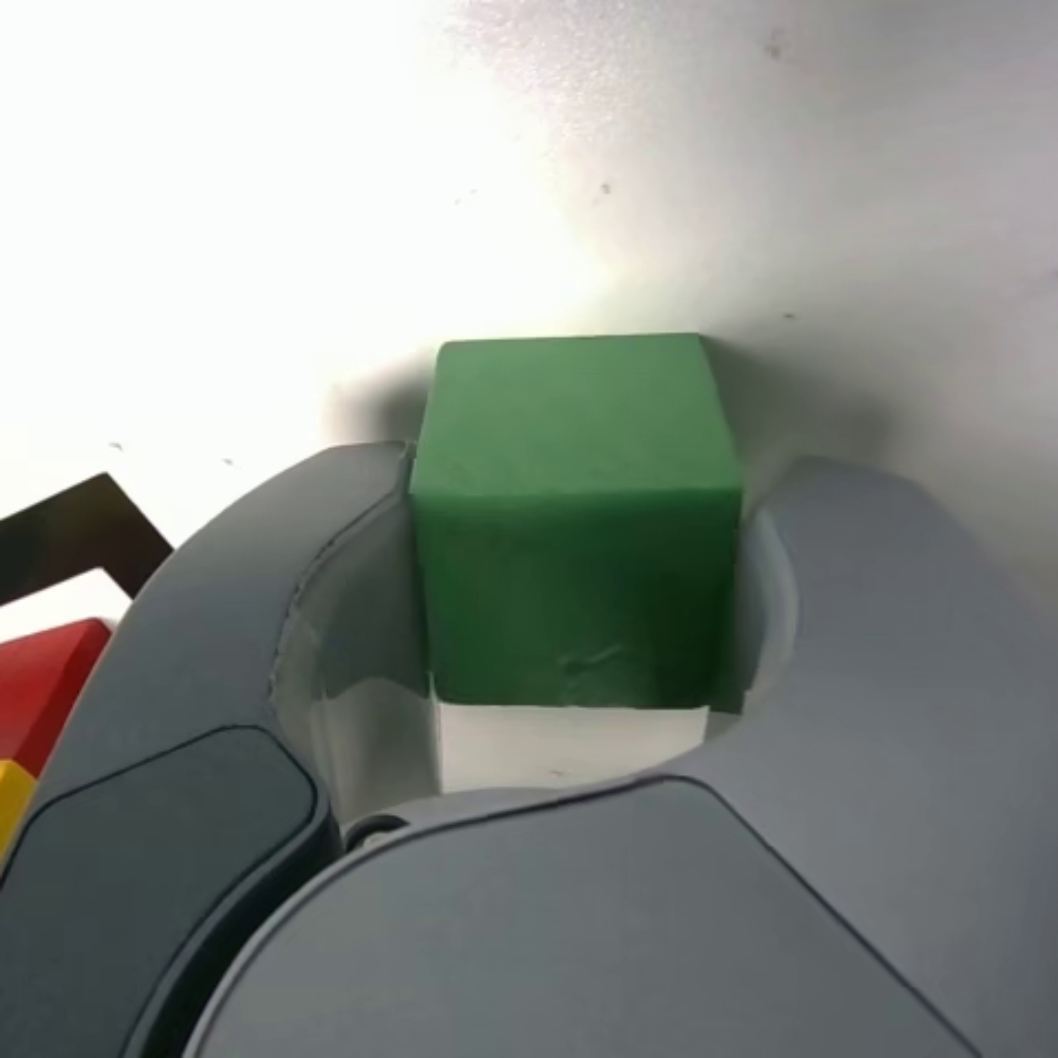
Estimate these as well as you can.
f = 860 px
> how wide would u say the green cube at (x=576, y=516) is
0.038 m
> The green cube at (x=576, y=516) — how long is it?
0.053 m
> How far from the camera would you say the green cube at (x=576, y=516) is?
0.100 m
